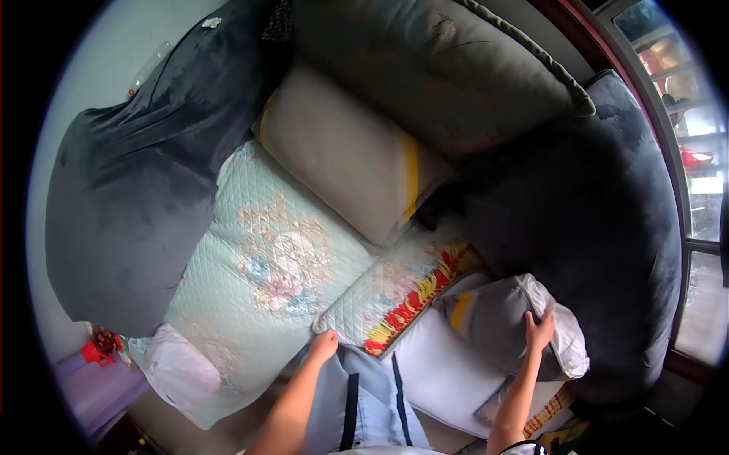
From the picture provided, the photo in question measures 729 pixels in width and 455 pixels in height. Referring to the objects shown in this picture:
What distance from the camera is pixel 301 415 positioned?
302mm

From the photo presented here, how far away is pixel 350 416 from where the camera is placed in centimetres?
40.8

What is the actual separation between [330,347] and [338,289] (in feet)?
0.802

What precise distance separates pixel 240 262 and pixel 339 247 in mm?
362

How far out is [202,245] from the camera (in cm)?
69.2

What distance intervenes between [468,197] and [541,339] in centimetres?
43.2

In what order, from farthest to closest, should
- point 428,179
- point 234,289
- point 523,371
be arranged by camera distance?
point 234,289 > point 428,179 > point 523,371

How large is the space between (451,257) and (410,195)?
0.845 feet

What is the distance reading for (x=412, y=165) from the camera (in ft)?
1.927

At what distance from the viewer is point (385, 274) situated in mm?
745

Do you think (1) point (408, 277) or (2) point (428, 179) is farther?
(1) point (408, 277)

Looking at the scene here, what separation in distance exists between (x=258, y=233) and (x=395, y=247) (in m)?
0.456

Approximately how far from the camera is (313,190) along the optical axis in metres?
0.668

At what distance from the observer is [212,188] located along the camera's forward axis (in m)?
0.636

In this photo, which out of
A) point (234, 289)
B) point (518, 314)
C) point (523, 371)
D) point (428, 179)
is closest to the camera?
point (523, 371)

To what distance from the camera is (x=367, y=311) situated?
0.732m

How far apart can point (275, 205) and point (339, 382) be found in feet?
1.901

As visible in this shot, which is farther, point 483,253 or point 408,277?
point 408,277

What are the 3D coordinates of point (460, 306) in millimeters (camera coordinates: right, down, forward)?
(232, 214, 649)

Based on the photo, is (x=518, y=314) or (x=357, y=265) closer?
(x=518, y=314)

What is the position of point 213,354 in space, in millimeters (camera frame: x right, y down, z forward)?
(-703, 495, 686)

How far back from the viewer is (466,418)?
76.7cm

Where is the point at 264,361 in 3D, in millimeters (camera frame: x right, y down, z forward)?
(-458, 491, 727)
